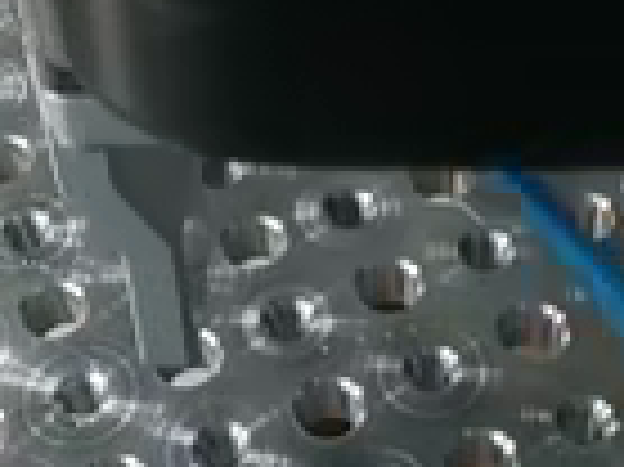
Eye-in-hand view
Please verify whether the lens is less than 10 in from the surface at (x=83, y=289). yes
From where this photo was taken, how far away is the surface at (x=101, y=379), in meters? 0.176 m
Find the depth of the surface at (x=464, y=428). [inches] 6.6 in
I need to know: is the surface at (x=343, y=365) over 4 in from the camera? yes
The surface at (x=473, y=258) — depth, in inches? 7.3 in
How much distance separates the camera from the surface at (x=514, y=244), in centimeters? 18.4 cm
